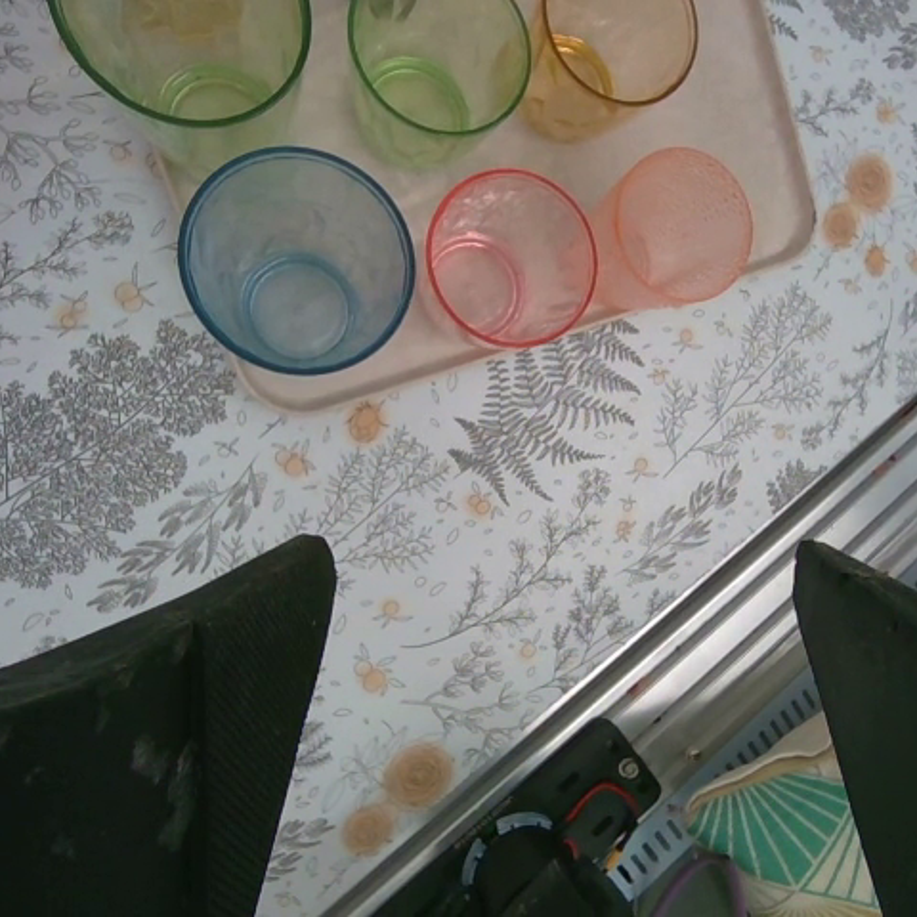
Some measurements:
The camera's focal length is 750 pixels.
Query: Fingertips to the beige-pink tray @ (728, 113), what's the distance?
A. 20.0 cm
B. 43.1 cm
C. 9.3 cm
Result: B. 43.1 cm
